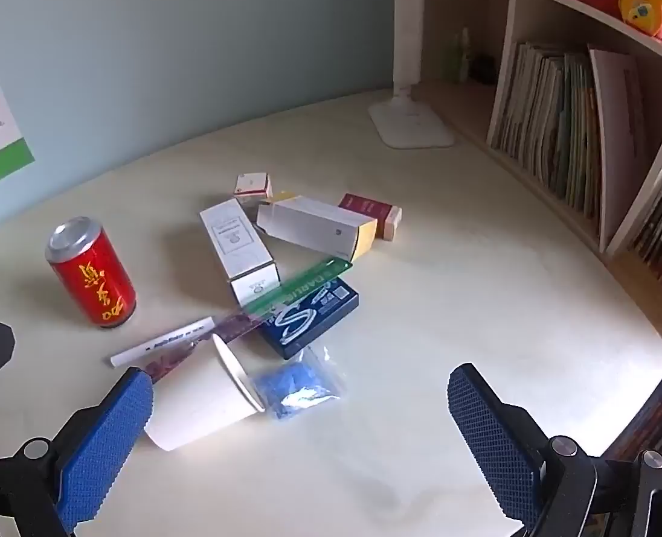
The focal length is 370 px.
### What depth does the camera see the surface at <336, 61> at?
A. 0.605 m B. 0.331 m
A

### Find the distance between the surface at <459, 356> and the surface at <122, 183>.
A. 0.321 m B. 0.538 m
B

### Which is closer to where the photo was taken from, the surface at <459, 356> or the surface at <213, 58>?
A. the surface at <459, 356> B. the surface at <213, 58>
A

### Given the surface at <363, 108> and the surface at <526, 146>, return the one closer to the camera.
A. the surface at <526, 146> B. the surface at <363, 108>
A

